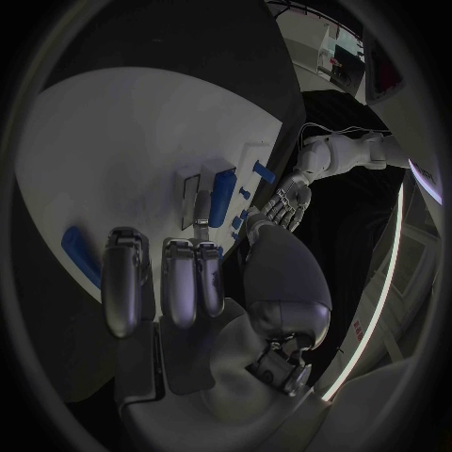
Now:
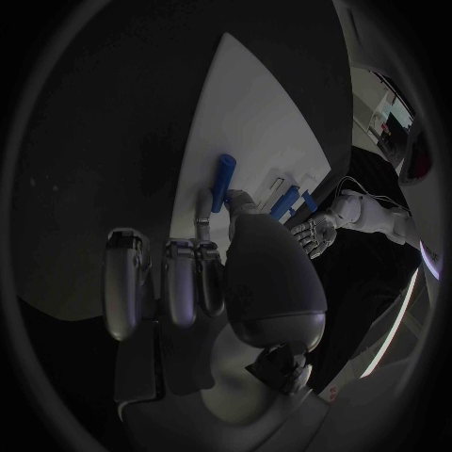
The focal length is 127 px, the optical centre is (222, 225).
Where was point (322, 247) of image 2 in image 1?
[299, 213]
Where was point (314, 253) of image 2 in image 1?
[293, 225]
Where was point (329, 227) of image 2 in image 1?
[300, 188]
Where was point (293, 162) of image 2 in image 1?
[212, 142]
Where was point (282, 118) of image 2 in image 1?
[142, 101]
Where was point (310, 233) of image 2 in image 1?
[282, 204]
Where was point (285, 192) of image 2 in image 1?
[215, 187]
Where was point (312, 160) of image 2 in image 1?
[247, 124]
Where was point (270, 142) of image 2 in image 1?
[143, 146]
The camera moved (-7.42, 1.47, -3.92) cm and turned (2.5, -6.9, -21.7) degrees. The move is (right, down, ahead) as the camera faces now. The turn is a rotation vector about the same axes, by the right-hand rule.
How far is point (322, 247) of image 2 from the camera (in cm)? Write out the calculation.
Same point in image 1: (299, 213)
Lens distortion: too large to triangulate
Depth ≈ 33.8 cm
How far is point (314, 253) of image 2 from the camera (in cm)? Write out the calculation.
Same point in image 1: (293, 225)
Lens distortion: too large to triangulate
Depth ≈ 34.8 cm
